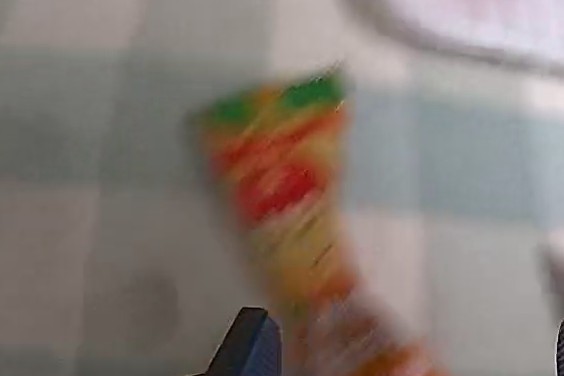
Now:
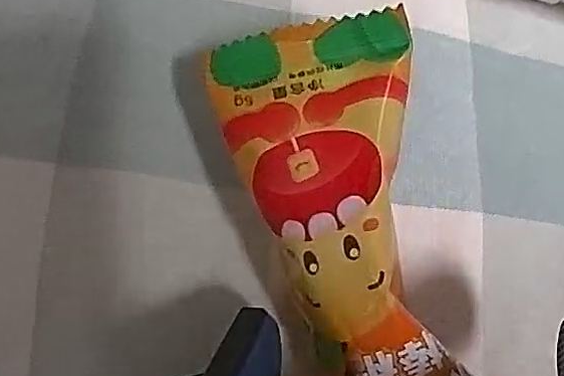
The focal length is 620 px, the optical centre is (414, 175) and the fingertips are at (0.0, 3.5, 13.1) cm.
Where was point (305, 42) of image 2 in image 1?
[273, 91]
